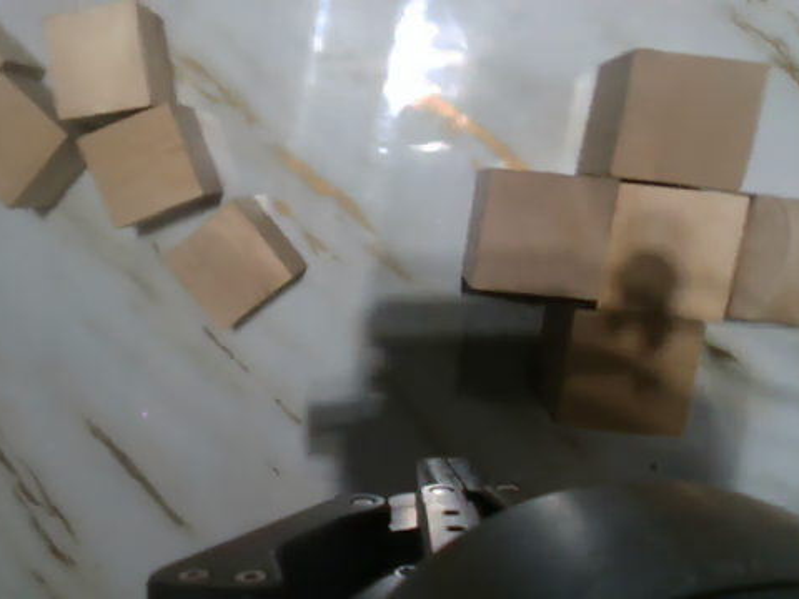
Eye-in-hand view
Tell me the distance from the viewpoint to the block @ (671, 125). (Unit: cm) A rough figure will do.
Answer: Around 33 cm
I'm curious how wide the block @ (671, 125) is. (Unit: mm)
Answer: Around 73 mm
